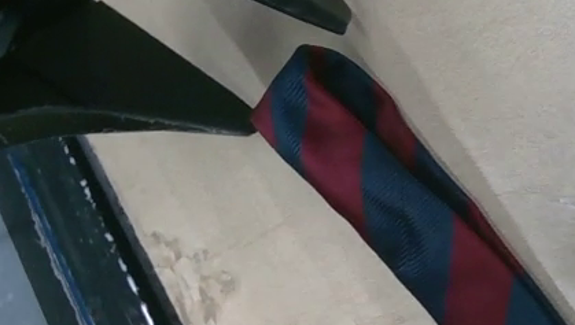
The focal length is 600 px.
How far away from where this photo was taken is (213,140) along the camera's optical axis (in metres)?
0.306

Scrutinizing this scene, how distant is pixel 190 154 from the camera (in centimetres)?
32.1

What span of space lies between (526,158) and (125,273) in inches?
10.33

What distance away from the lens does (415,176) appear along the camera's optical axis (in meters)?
0.201

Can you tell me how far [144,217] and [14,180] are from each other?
0.150 m

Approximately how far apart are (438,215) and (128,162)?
224 millimetres

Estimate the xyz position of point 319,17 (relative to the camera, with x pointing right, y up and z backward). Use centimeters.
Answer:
(1.2, 5.0, -21.3)

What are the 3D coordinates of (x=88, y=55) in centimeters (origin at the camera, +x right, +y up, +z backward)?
(-6.9, 3.7, -23.0)

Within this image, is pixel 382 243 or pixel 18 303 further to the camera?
pixel 18 303

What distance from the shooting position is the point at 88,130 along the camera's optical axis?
8.86 inches

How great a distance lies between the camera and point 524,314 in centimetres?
18.0

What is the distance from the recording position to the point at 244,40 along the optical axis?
0.285 metres

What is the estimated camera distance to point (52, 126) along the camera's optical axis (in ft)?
0.702

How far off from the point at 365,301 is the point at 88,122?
0.404ft

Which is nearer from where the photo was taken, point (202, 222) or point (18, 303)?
point (202, 222)

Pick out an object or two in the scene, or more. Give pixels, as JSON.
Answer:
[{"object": "tie", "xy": [448, 247]}]

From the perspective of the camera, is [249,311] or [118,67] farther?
[249,311]

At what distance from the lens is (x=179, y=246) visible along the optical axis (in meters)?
0.336
